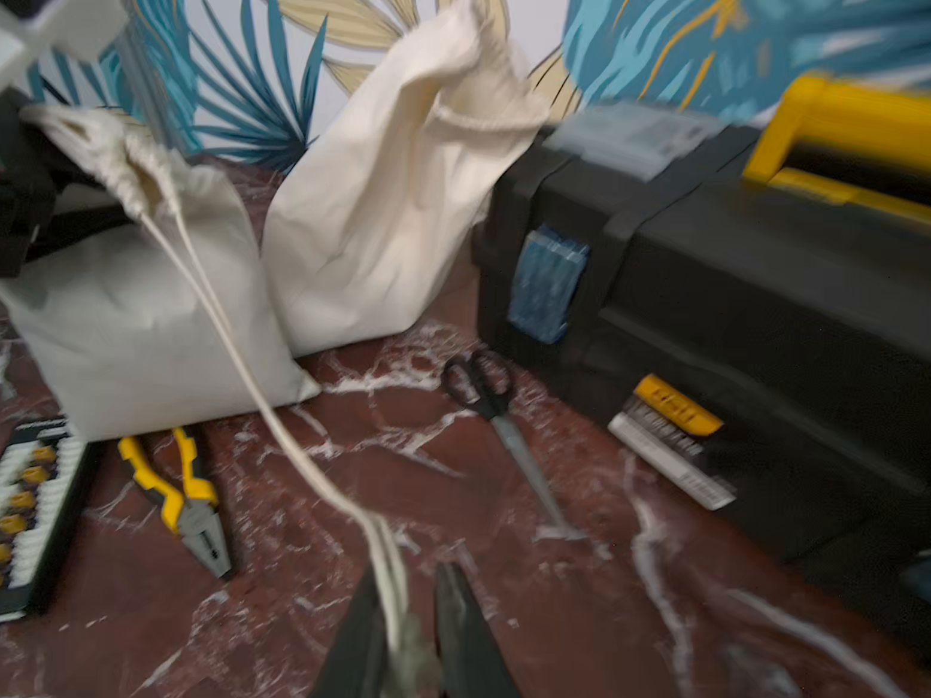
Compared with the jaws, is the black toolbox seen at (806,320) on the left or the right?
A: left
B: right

B

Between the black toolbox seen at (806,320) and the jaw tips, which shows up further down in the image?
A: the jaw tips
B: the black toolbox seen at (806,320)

A

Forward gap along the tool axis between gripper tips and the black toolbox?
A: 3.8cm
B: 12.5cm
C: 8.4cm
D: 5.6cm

B

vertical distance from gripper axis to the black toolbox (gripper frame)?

up 1.2cm

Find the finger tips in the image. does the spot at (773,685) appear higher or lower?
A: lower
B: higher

A

